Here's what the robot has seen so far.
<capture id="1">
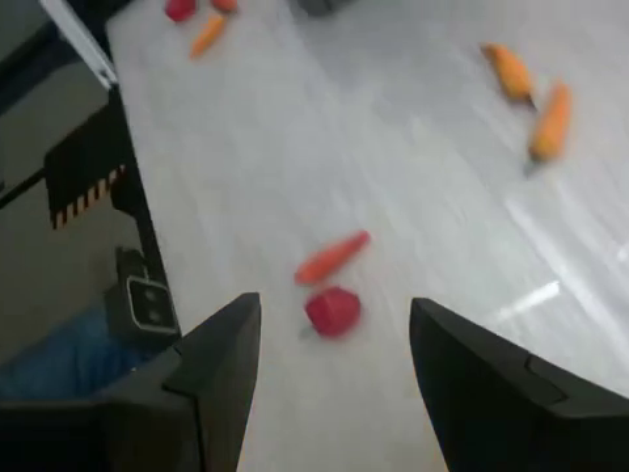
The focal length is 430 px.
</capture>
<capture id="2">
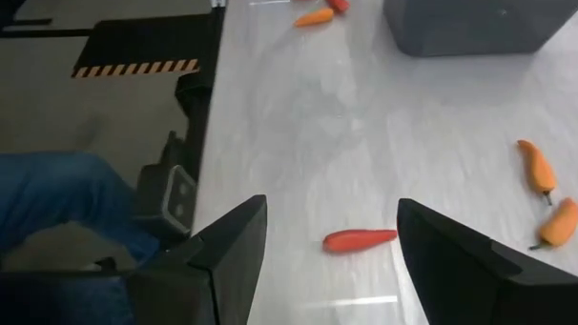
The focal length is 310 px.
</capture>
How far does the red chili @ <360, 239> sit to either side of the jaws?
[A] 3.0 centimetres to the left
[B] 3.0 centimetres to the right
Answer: B
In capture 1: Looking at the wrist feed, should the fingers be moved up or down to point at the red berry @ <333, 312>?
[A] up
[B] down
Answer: B
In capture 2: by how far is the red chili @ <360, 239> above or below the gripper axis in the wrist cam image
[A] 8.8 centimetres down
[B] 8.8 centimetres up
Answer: A
